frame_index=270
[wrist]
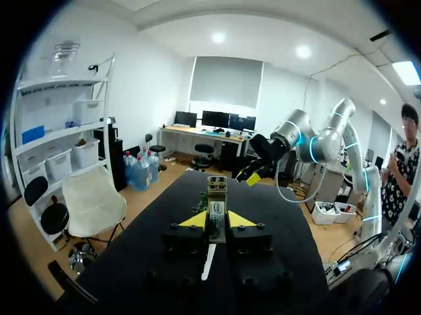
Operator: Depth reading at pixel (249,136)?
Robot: From the viewpoint of this photo, pixel (249,136) is 2.69 m away.
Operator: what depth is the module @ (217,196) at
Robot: The range from the camera to the module @ (217,196) is 0.11 m.
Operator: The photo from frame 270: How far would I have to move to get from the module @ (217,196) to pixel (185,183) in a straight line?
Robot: The straight-line distance between the module @ (217,196) and pixel (185,183) is 0.64 m.
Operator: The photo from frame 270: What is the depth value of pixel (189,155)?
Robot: In camera coordinates, pixel (189,155) has a depth of 3.53 m.
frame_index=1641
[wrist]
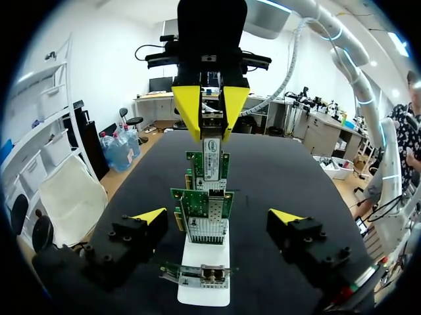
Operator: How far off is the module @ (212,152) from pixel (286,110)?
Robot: Going straight from pixel (286,110) to the module @ (212,152) covers 2.68 m.
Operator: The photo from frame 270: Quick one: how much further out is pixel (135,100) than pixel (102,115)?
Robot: The depth gap between pixel (102,115) and the farther pixel (135,100) is 0.74 m.
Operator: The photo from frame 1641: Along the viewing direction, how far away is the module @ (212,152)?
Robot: From the lens, the module @ (212,152) is about 0.12 m away.
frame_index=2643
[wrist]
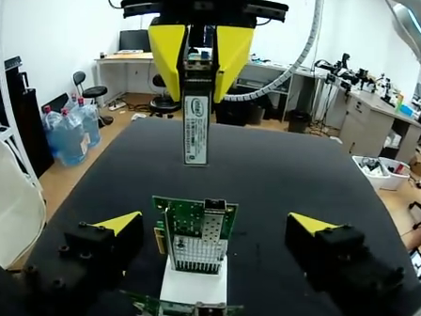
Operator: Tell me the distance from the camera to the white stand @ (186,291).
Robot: The camera is separated from the white stand @ (186,291) by 0.20 m.
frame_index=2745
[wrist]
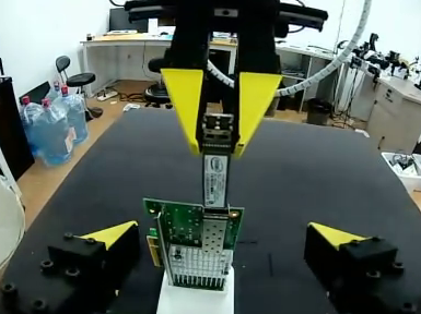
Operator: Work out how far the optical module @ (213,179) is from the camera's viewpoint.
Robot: The z-distance from the camera to the optical module @ (213,179) is 0.12 m.
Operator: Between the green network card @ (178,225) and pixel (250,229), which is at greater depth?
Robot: Between the green network card @ (178,225) and pixel (250,229), the more distant from the lens is pixel (250,229).
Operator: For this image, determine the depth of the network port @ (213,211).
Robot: The network port @ (213,211) has a depth from the camera of 0.14 m.
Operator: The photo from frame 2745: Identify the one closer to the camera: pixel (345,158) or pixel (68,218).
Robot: Comparing pixel (345,158) with pixel (68,218), the nearer to the camera is pixel (68,218).
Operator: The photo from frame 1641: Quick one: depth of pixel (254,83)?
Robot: Pixel (254,83) appears at a camera distance of 2.48 m.
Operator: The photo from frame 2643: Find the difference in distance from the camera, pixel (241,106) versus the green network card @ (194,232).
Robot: Pixel (241,106) sits deeper in the scene than the green network card @ (194,232), by 2.11 m.
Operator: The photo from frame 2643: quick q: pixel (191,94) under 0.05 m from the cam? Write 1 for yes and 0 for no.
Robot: 0
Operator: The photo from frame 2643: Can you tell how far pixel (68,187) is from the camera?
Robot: The depth of pixel (68,187) is 1.26 m.
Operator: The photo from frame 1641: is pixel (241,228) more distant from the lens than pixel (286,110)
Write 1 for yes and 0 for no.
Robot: 0
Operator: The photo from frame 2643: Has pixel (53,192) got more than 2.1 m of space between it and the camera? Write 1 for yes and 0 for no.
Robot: 0
